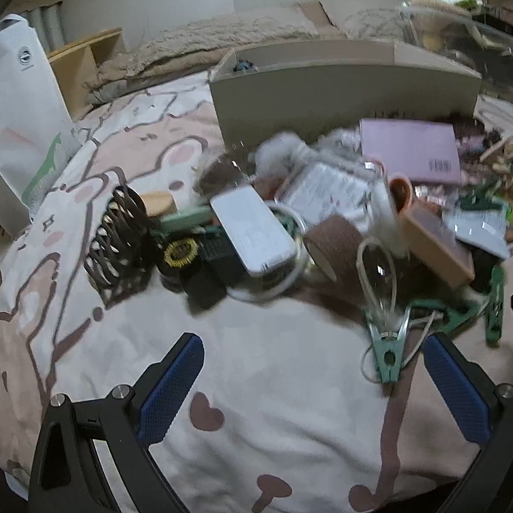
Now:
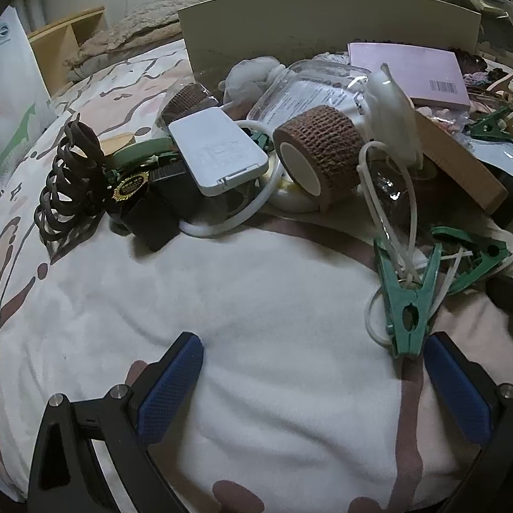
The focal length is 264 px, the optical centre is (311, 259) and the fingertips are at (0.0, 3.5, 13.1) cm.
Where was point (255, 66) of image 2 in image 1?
[281, 147]
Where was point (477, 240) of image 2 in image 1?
[448, 306]
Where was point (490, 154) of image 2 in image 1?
[471, 231]
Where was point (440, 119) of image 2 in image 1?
[434, 199]
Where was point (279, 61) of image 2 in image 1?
[301, 138]
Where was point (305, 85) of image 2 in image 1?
[324, 169]
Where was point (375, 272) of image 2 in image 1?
[368, 332]
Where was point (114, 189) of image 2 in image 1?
[163, 251]
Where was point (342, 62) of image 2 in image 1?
[354, 145]
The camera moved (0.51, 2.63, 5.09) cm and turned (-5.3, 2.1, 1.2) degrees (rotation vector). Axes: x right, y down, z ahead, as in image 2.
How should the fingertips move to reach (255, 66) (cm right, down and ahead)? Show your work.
In image 1: (281, 147)
Lens distortion: too large to triangulate
Depth by eye ≈ 16.1 cm
Right of the camera ≈ -4.3 cm
Down from the camera ≈ -15.0 cm
Offset = (right, down, depth) − fingertips = (-4.3, -15.0, 16.1) − (0.0, 3.5, 13.1) = (-4.3, -18.5, 3.0) cm
Between the fingers? no
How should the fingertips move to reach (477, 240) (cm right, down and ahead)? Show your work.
In image 1: (448, 306)
Lens distortion: too large to triangulate
Depth by eye ≈ 11.2 cm
Right of the camera ≈ 8.3 cm
Down from the camera ≈ -1.0 cm
Offset = (right, down, depth) − fingertips = (8.3, -1.0, 11.2) − (0.0, 3.5, 13.1) = (8.3, -4.5, -1.9) cm
Between the fingers? no
